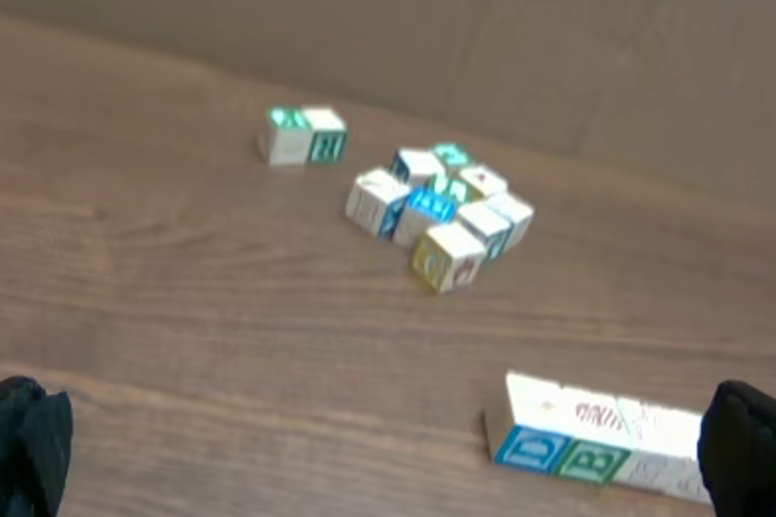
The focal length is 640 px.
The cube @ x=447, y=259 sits 0.303 m from the gripper's fingertips.
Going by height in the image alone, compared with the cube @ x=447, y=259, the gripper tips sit lower.
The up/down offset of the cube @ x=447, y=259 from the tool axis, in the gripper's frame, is 0.139 m down.
